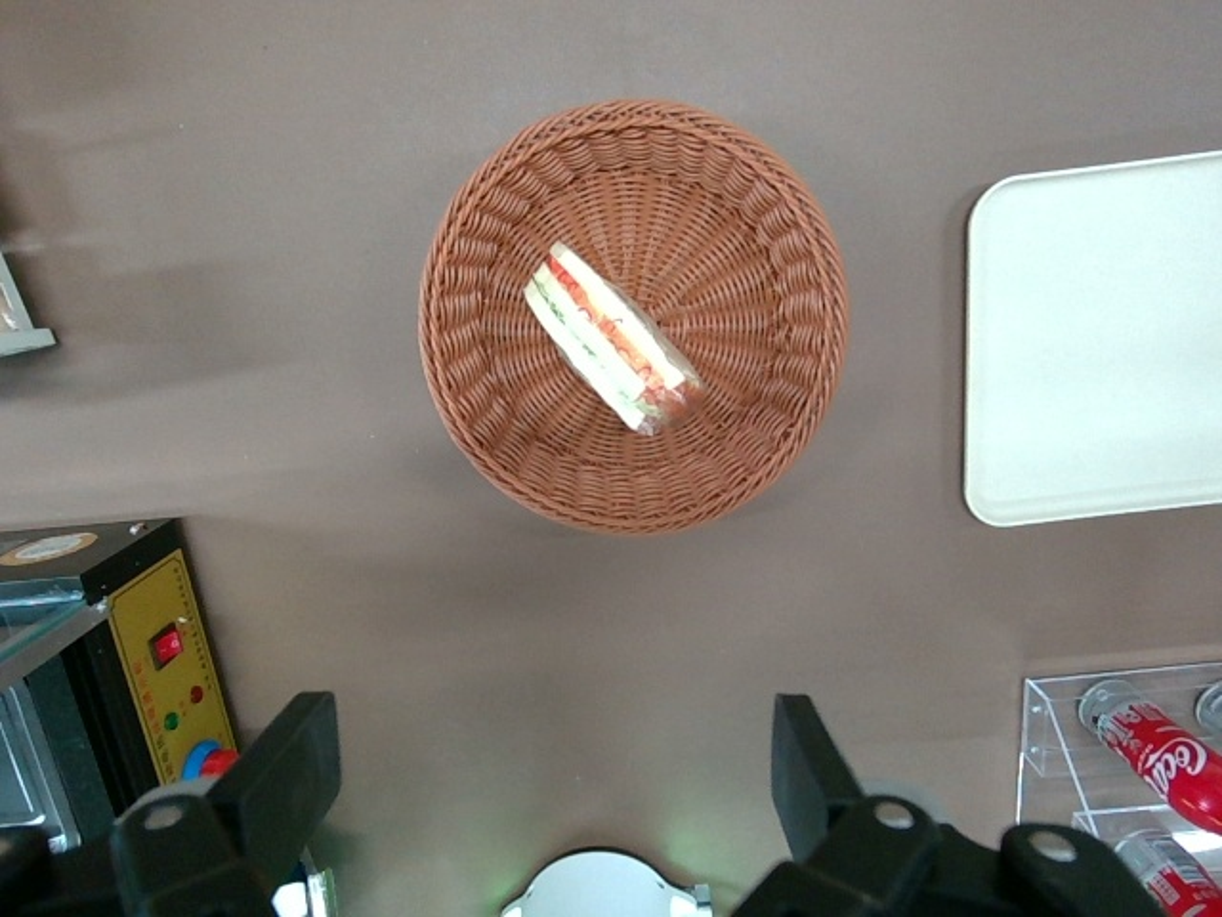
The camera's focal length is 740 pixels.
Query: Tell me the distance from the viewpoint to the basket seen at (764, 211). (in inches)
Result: ~19.9 in
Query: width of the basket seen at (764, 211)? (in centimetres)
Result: ~29.1 cm
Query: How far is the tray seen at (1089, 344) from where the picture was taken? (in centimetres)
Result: ~56.1 cm
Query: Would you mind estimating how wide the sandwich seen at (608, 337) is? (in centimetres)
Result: ~5.4 cm
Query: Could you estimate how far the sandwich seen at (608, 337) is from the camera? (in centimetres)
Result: ~46.5 cm
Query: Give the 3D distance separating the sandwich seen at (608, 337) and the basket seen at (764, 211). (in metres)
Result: ~0.147 m
